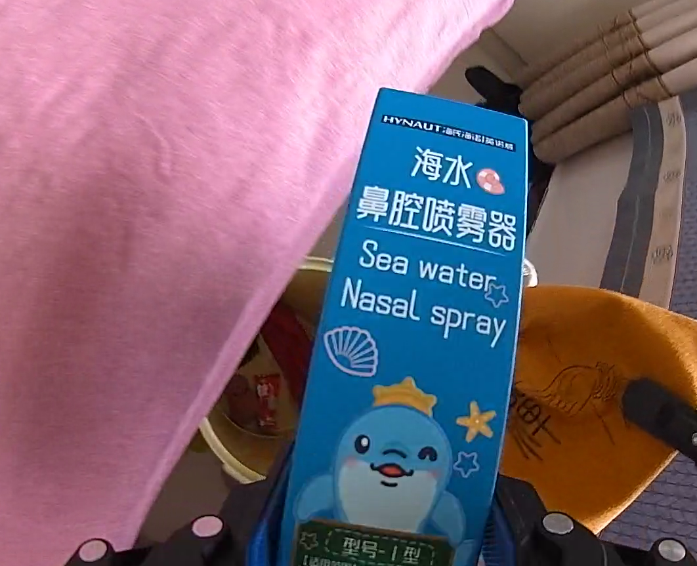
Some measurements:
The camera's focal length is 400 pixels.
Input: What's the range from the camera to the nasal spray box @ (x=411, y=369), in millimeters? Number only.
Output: 86
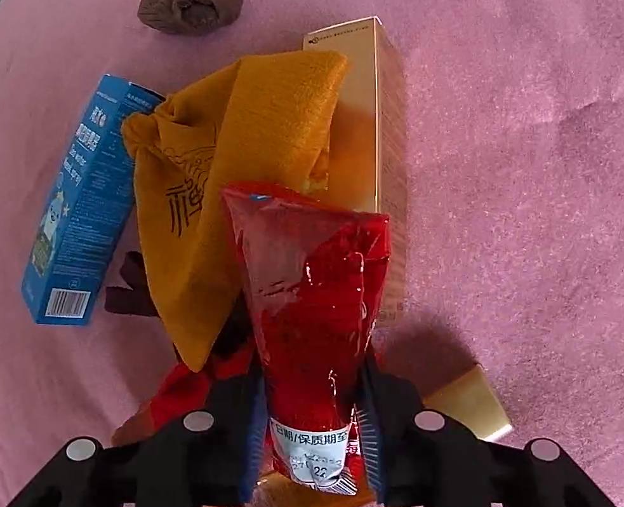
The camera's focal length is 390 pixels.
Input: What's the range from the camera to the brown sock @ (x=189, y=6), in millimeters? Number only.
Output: 218
